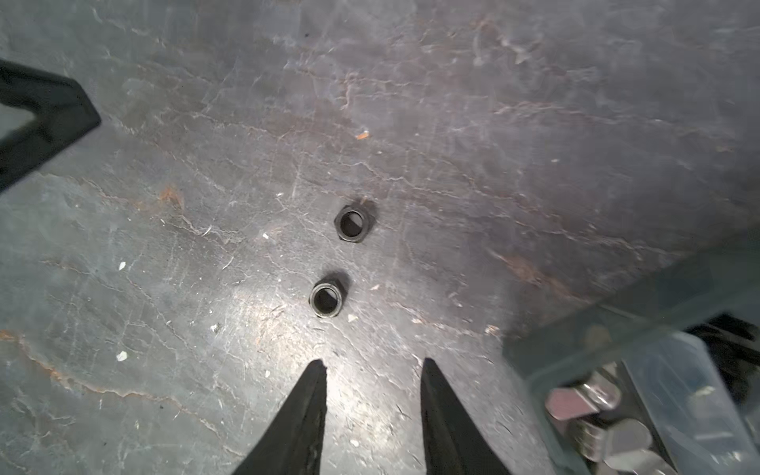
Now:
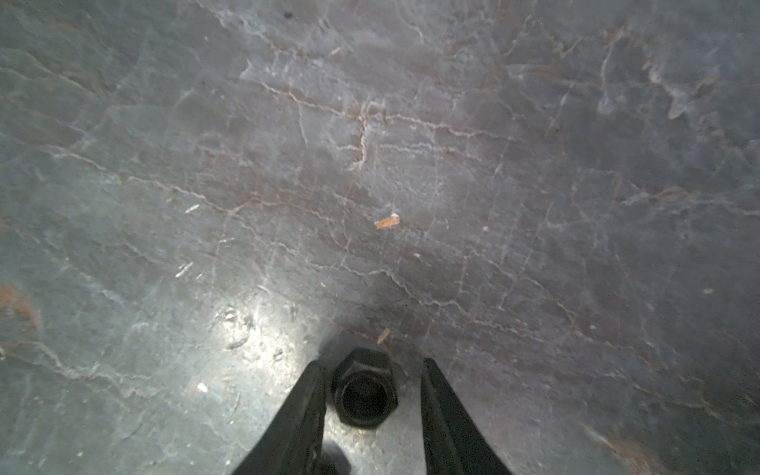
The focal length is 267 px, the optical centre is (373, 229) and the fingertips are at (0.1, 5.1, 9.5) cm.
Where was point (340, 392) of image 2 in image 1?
[338, 221]
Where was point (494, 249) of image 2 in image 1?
[423, 146]
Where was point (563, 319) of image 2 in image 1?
[467, 183]
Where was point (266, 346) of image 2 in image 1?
[299, 210]
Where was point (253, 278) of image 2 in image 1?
[291, 172]
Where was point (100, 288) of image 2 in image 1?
[213, 184]
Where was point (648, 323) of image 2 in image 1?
[520, 182]
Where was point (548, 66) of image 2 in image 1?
[444, 44]
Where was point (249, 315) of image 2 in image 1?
[290, 193]
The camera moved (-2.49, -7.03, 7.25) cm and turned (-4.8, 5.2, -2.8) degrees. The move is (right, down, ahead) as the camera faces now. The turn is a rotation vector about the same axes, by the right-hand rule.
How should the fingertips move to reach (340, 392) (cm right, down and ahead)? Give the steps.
Same point in image 1: (338, 221)
Lens distortion: small
Corrected for the turn = (338, 221) rotated by (4.8, -5.2, 2.8) degrees = (314, 196)
Shift in y = 196 − 392 = -196 px
Pixels from centre = 196 − 229 = -33 px
Depth = (focal length × move down − pixels from centre × move ahead) / shift = (267 × (-7.03) − (-33) × 7.25) / (-196) = (-1877.01 − (-239.25)) / (-196) = -1637.76 / (-196) = 8.4 cm
Right of the camera ≈ -1.0 cm
Down from the camera ≈ 4.8 cm
From the fingertips = (right, down, depth) − fingertips = (-1.0, 4.8, 8.4) − (0.1, 5.1, 9.5) = (-1.1, -0.3, -1.1) cm
Between the fingers? yes
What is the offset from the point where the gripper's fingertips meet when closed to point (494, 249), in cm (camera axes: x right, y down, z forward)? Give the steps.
Same point in image 1: (423, 146)
Lens distortion: small
Corrected for the turn = (423, 146) rotated by (4.8, -5.2, 2.8) degrees = (404, 124)
Shift in y = 124 − 249 = -125 px
Pixels from centre = 124 − 229 = -105 px
Depth = (focal length × move down − pixels from centre × move ahead) / shift = (267 × (-7.03) − (-105) × 7.25) / (-125) = (-1877.01 − (-761.25)) / (-125) = -1115.76 / (-125) = 8.9 cm
Right of the camera = (x − centre x) × depth / focal length = (494 − 373) × 8.9 / 267 = 4.0 cm
Down from the camera = (y − centre y) × depth / focal length = (249 − 229) × 8.9 / 267 = 0.7 cm
From the fingertips = (right, down, depth) − fingertips = (4.0, 0.7, 8.9) − (0.1, 5.1, 9.5) = (3.9, -4.4, -0.6) cm
Between the fingers? no
